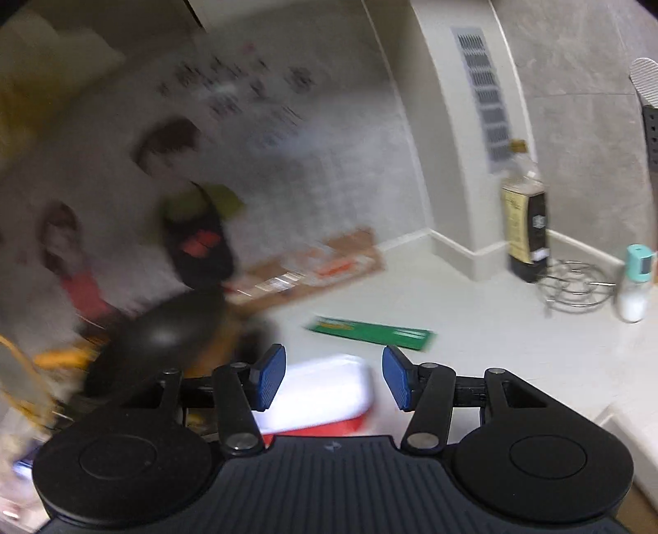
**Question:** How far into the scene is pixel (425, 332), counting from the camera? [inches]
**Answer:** about 19.4 inches

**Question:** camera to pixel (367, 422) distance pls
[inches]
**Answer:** about 14.9 inches

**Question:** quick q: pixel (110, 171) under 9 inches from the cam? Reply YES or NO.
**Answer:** NO

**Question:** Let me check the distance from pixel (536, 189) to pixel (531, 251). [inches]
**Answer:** about 4.6 inches

